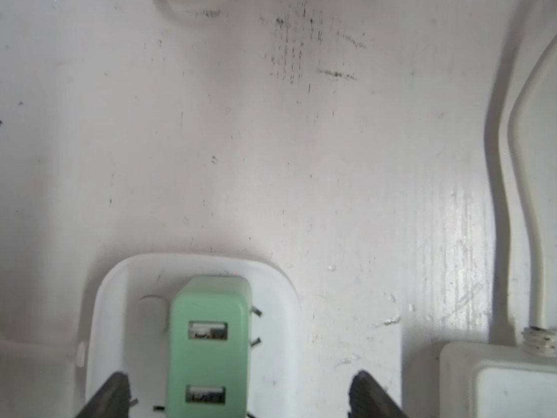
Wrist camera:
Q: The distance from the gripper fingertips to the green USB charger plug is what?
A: 1.5 cm
